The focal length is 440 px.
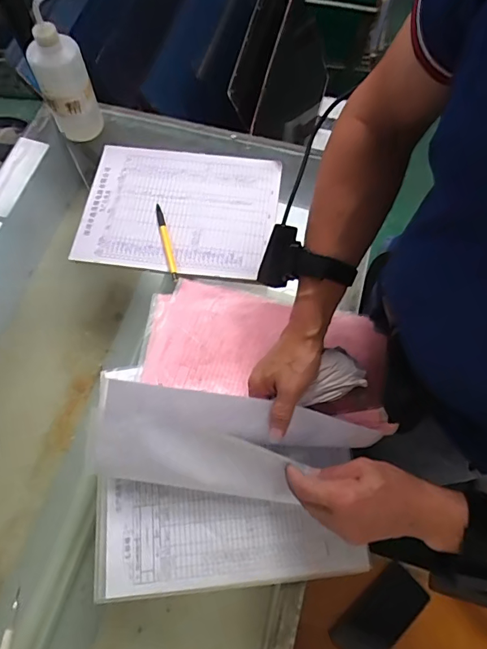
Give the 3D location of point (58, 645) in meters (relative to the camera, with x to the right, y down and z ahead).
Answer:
(-0.263, 0.458, 0.626)

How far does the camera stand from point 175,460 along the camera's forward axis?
470mm

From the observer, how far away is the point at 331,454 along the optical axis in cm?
53.3

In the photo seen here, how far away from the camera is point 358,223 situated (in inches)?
17.49

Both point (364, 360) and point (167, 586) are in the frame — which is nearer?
point (167, 586)

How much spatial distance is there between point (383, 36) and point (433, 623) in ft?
5.770

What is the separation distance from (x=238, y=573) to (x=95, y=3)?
0.886m

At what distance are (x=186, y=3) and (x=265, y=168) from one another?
425mm

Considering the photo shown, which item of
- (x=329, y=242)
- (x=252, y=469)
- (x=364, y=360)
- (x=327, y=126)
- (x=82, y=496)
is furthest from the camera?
(x=327, y=126)

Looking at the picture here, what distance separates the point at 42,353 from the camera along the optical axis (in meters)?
0.787

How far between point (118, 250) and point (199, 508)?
37.5 centimetres

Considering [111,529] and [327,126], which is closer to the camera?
[111,529]

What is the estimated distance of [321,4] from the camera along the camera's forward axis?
1.020 metres

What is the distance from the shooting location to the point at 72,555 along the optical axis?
661 millimetres

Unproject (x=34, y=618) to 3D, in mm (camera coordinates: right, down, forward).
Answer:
(-295, 416, 622)

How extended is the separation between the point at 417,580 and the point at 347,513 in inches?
18.36

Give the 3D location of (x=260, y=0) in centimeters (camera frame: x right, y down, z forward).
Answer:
(3.3, -62.7, 85.2)

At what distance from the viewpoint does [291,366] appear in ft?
1.524

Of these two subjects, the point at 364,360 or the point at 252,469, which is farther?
the point at 364,360

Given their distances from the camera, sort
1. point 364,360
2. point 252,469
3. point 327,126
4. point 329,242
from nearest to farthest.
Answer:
1. point 329,242
2. point 252,469
3. point 364,360
4. point 327,126

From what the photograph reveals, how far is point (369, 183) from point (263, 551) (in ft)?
1.355

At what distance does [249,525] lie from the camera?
511 mm

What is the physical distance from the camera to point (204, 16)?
93.4 centimetres
